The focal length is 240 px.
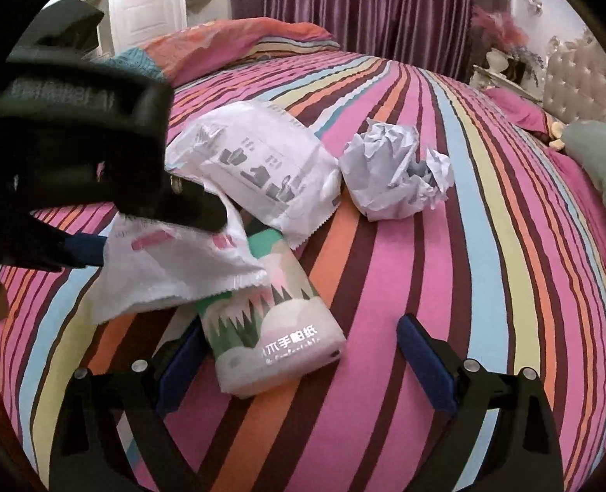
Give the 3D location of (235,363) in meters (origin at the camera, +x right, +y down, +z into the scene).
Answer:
(-0.027, 0.047, 0.084)

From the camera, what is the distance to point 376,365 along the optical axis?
0.099 metres

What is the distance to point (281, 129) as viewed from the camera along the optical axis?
0.135 m

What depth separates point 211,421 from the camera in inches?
3.22

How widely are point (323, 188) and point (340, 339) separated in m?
0.083

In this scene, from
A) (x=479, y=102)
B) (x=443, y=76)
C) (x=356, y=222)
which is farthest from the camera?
(x=443, y=76)

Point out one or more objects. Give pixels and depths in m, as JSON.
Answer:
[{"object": "crumpled paper ball", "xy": [394, 170], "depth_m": 0.128}, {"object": "striped bedspread", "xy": [476, 267], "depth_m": 0.131}]

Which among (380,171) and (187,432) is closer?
(187,432)

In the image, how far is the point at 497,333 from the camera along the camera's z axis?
10.2cm

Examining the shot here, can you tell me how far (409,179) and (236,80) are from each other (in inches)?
18.14

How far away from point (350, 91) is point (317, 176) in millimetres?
320

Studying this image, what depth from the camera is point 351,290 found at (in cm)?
12.4

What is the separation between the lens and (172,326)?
4.36 inches

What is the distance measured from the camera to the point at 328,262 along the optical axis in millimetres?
135

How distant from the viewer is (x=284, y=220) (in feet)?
0.384

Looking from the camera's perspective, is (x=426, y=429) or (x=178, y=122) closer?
(x=426, y=429)

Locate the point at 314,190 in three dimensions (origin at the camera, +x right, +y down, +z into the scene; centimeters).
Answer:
(0.6, -3.0, 12.8)

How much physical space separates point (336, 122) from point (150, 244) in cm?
24.2
